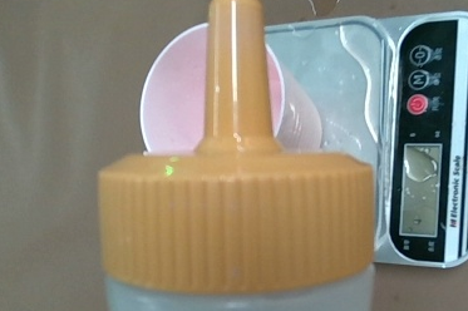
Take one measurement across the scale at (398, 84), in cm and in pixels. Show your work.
True size: about 14.3 cm
Edges: (377, 20), (389, 262)
Size in pixels = sqrt((389 - 377)^2 + (262 - 20)^2) = 242 px
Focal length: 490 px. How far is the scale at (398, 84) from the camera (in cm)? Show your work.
Distance from the camera = focal length * true size / size in pixels = 490 * 14.3 / 242 = 29.0 cm
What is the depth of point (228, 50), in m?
0.086
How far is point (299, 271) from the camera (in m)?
0.073
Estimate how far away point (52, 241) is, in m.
0.423
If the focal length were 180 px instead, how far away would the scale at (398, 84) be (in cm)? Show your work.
Distance from the camera = focal length * true size / size in pixels = 180 * 14.3 / 242 = 10.6 cm
